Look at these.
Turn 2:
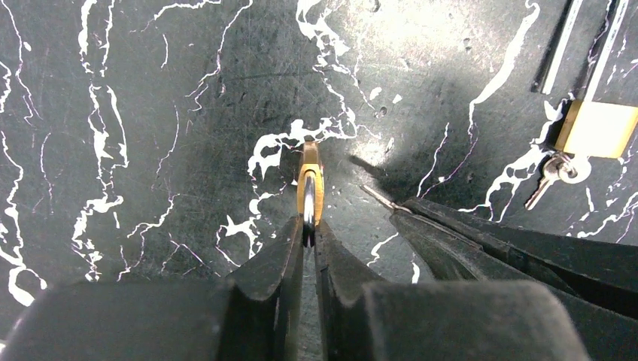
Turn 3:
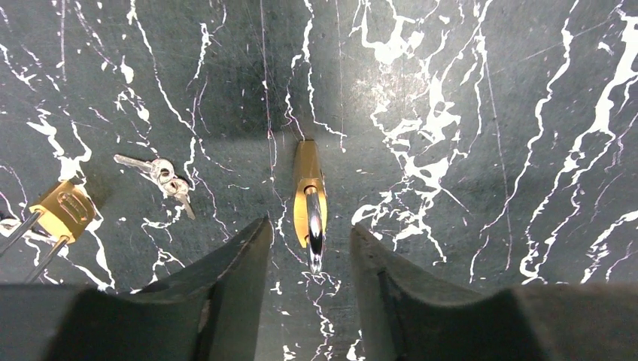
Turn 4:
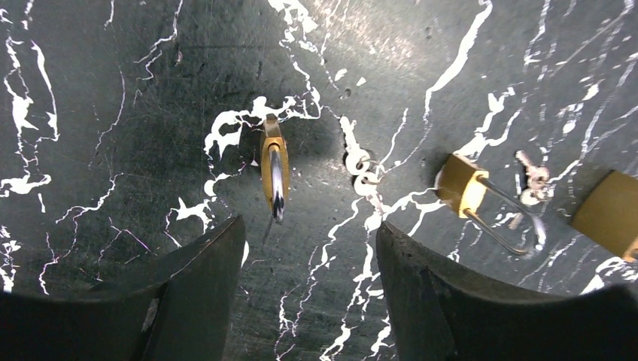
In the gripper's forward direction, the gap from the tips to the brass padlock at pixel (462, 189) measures 1.2 inches.
